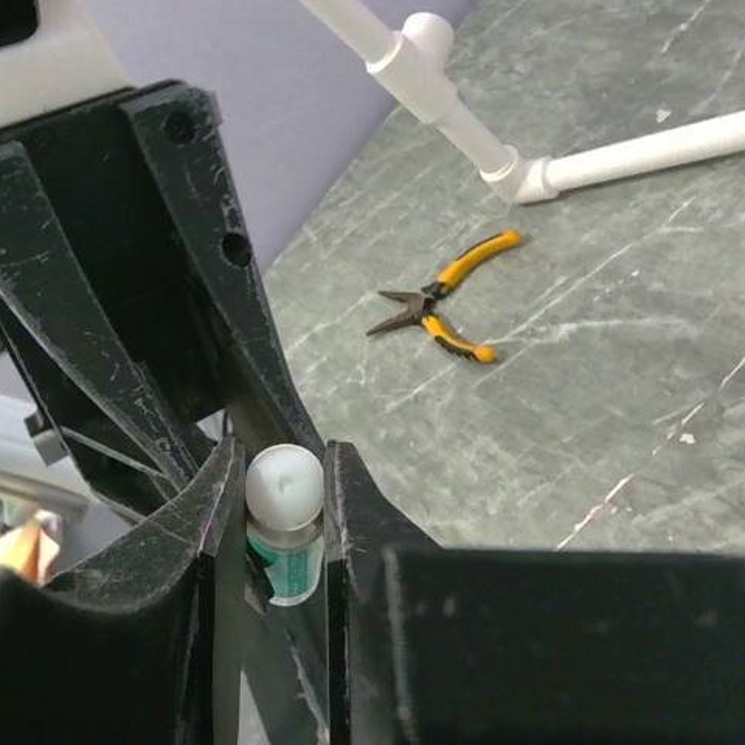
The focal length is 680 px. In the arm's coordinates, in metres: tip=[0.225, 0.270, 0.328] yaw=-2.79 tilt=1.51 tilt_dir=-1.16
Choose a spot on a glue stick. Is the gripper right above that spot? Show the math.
Glue stick: at (283, 477)
Where the gripper would land: (735, 670)
Offset right in the image ≈ 0.005 m, after correcting for the viewing angle (in raw pixels, the point is left of the landing spot)
Offset up in the image ≈ -0.010 m, after correcting for the viewing angle (in raw pixels, the point is above the landing spot)
Image right, in the arm's axes = (cos(yaw), sin(yaw)) = (cos(-2.79), sin(-2.79)) = (-0.939, -0.344)
Image up, in the arm's axes = (-sin(yaw), cos(yaw)) = (0.344, -0.939)
Move = offset right × image right + offset up × image up = 0.005 × (-0.939, -0.344) + (-0.010) × (0.344, -0.939) = (-0.008, 0.008) m
New position = tip + move = (0.225, 0.270) + (-0.008, 0.008) = (0.217, 0.278) m
Length of the move = √((-0.008)² + 0.008²) = 0.011 m
Lined up (within 0.02 m)? 0.011 < 0.02, so yes
